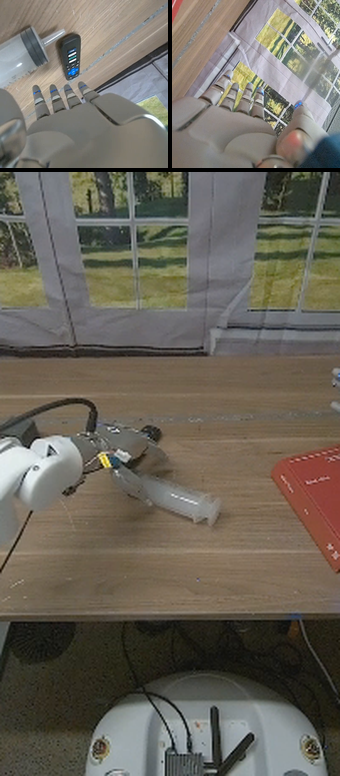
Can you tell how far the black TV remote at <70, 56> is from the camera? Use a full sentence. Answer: The depth of the black TV remote at <70, 56> is 0.202 meters.
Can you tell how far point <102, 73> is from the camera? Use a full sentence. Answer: The depth of point <102, 73> is 0.444 meters.
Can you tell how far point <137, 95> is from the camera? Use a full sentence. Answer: The depth of point <137, 95> is 0.512 meters.
